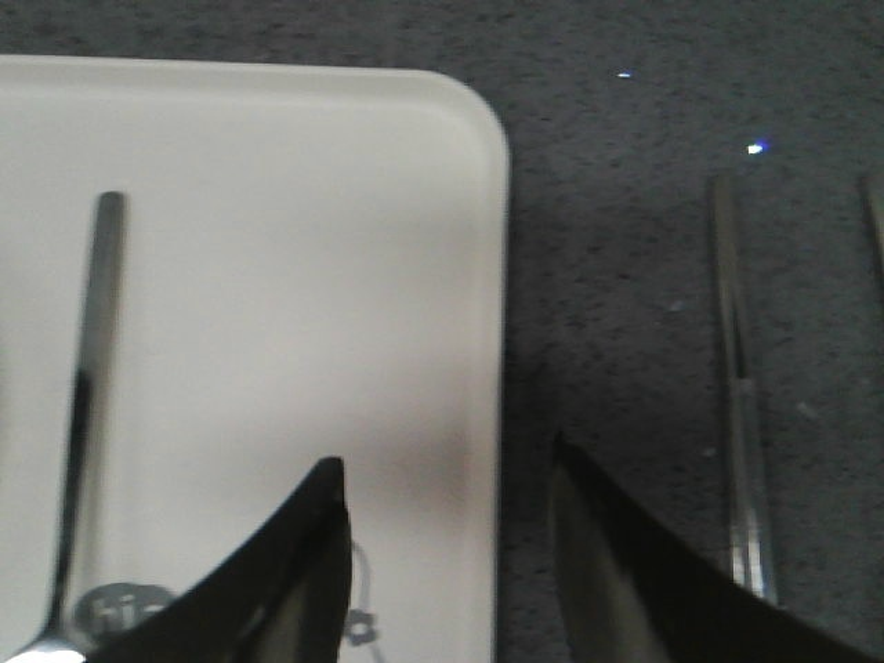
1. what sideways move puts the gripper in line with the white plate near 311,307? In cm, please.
left by 4.8
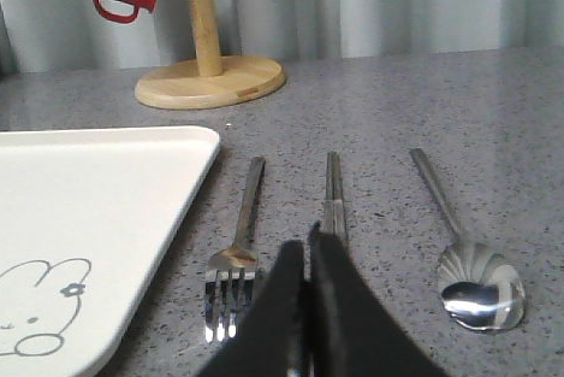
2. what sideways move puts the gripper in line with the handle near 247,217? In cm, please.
left by 3.6
